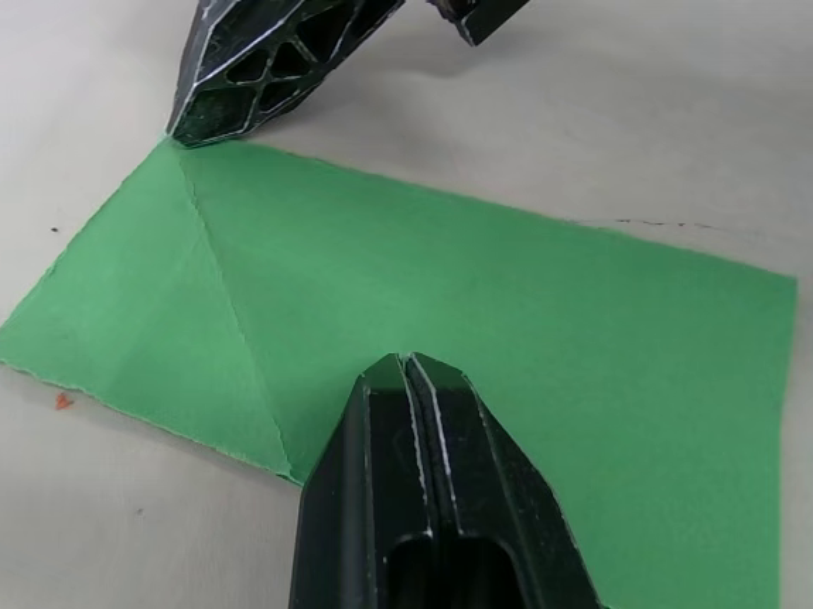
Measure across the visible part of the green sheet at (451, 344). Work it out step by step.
Actual size: about 14.0 cm
Opposite edges: (108, 202), (778, 479)
Size in the image = sqrt((778 - 108)^2 + (479 - 202)^2) = 725 px
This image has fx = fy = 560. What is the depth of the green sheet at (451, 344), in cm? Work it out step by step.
Distance = focal length * actual size / size in the image = 560 * 14.0 / 725 = 10.8 cm
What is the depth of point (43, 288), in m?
0.114
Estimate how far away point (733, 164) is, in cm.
12.9
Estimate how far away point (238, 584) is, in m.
0.089
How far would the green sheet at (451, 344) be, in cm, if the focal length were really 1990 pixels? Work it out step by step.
Distance = focal length * actual size / size in the image = 1990 * 14.0 / 725 = 38.4 cm
